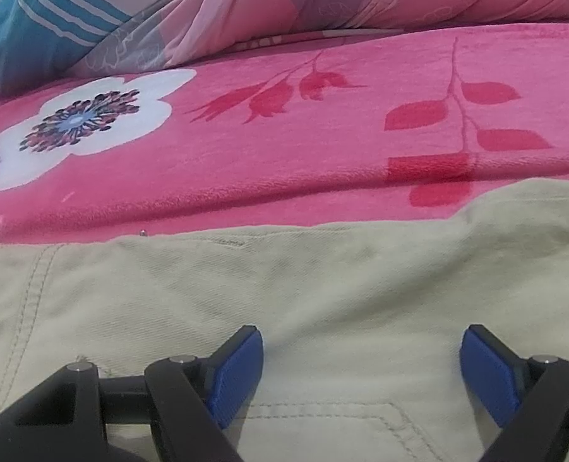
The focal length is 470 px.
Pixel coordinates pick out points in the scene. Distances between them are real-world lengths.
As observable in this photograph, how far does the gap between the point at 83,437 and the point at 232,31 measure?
501mm

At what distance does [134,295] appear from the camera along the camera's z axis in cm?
16.6

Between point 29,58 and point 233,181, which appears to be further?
point 29,58

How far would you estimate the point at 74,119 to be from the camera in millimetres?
451

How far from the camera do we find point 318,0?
18.89 inches

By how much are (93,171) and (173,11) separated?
0.847 feet

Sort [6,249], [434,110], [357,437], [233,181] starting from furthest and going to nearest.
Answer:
[434,110], [233,181], [6,249], [357,437]

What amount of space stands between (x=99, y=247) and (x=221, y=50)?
402 millimetres

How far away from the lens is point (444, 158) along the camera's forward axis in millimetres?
244

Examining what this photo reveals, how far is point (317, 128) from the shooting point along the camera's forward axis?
0.327m

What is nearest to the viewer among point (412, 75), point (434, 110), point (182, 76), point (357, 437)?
point (357, 437)

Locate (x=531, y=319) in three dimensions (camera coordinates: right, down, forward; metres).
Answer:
(0.082, 0.030, 0.141)

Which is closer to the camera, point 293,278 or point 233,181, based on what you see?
point 293,278

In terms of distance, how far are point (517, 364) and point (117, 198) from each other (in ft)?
0.831

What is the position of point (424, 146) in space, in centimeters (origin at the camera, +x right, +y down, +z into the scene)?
(8.7, -5.3, 28.4)

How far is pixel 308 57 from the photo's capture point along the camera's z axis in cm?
46.7

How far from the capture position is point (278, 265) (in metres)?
0.175

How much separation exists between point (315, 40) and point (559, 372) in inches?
19.72

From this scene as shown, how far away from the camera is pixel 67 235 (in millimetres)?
259

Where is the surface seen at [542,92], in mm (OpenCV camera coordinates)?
(204, -113, 327)

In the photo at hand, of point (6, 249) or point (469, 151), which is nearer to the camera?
point (6, 249)

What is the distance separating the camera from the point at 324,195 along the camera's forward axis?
25.1 centimetres
